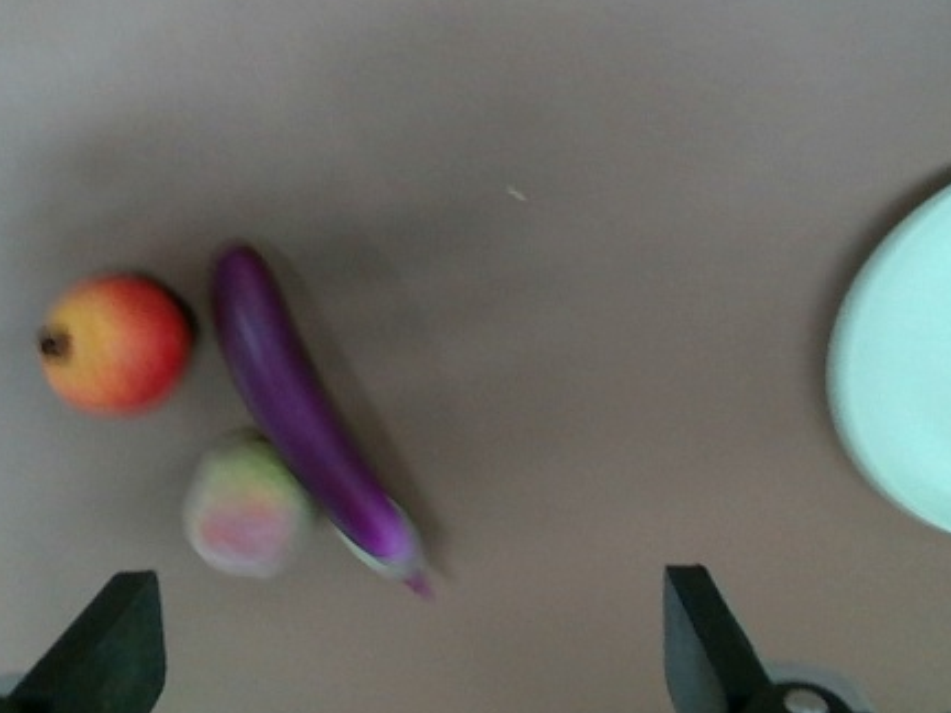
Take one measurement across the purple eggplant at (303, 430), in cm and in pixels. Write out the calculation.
Actual span ≈ 4.0 cm
Edge pixels: (275, 447), (337, 412)
Span in the image = sqrt((337 - 275)^2 + (447 - 412)^2) = 71 px
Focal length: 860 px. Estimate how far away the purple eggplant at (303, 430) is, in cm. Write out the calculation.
Distance = focal length * actual span / span in the image = 860 * 4.0 / 71 = 48.5 cm
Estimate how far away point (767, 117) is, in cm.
41.5
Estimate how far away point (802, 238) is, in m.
0.434
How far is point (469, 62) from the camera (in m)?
0.431
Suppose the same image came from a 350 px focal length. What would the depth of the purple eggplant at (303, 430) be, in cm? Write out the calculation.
Distance = focal length * actual span / span in the image = 350 * 4.0 / 71 = 19.7 cm
